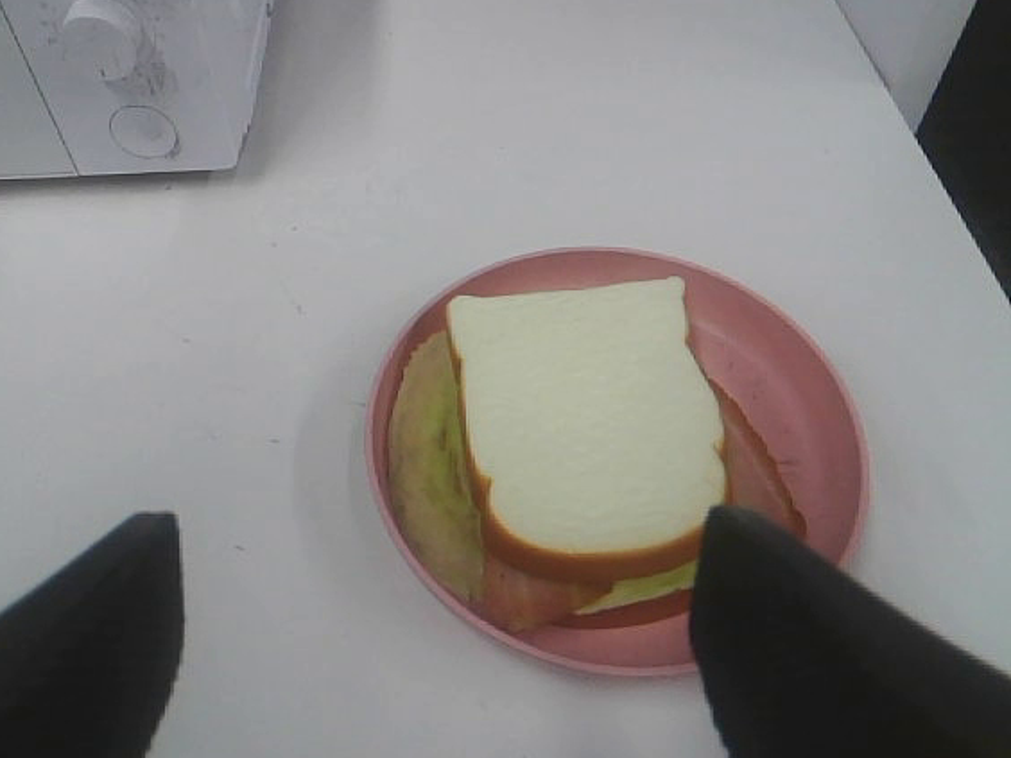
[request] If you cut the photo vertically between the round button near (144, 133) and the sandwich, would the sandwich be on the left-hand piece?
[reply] no
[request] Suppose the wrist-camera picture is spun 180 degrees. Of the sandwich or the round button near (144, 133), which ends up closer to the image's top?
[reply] the sandwich
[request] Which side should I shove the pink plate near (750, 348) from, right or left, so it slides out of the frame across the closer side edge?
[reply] left
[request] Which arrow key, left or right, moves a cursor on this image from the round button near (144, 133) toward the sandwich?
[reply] right
